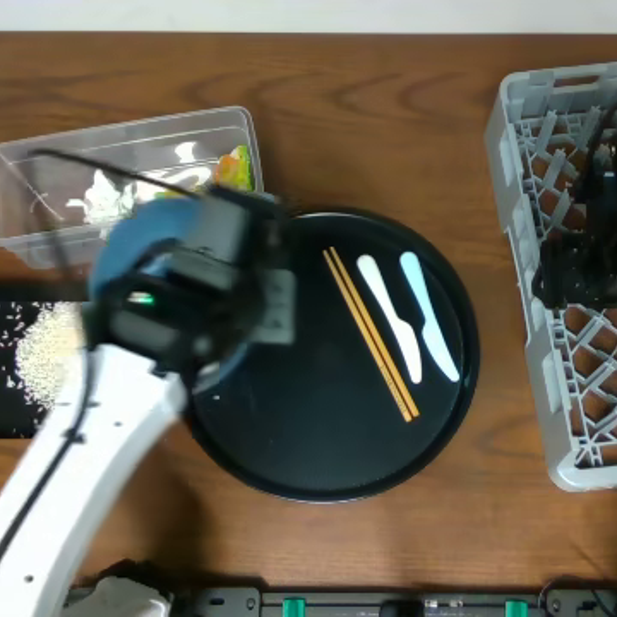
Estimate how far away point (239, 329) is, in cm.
60.8
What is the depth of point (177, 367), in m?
0.487
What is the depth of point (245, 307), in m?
0.614
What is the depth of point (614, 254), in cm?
65.9
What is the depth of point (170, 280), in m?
0.545
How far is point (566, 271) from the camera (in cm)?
70.3
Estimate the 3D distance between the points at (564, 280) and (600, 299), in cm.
3.8
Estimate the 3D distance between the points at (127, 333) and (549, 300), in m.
0.402
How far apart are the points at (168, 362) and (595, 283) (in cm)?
40.0
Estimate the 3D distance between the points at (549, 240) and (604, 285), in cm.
6.9
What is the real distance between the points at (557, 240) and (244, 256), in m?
0.301
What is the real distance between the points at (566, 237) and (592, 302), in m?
0.063
